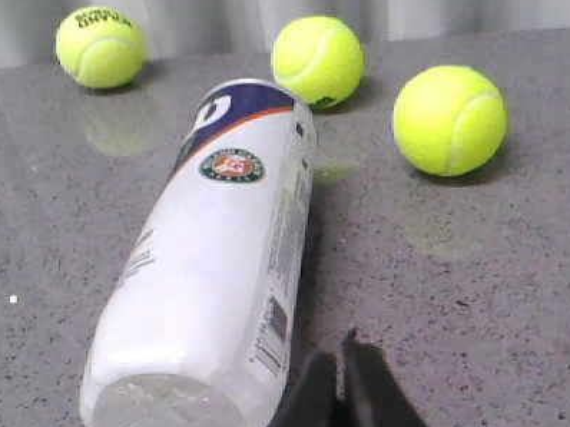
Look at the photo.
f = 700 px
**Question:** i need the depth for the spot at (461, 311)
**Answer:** approximately 32.9 cm

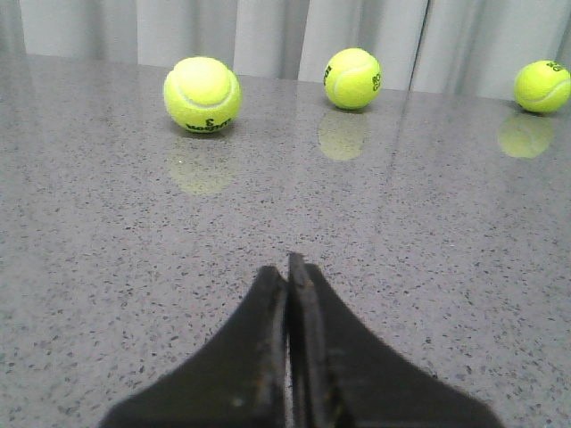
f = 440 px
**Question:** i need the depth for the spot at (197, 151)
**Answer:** approximately 36.8 cm

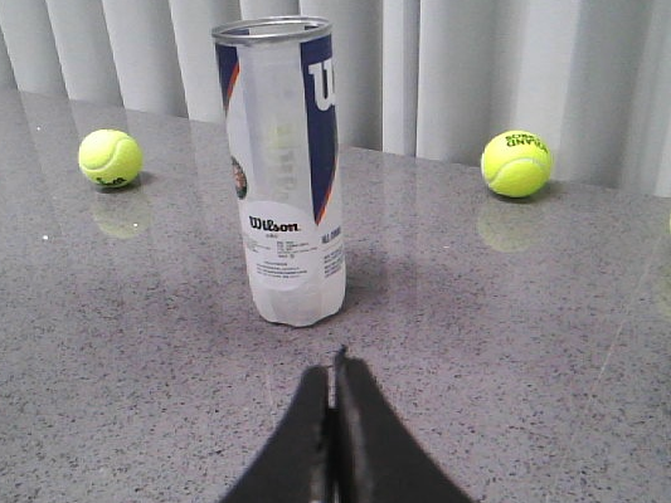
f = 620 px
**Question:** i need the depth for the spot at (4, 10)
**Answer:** approximately 106.3 cm

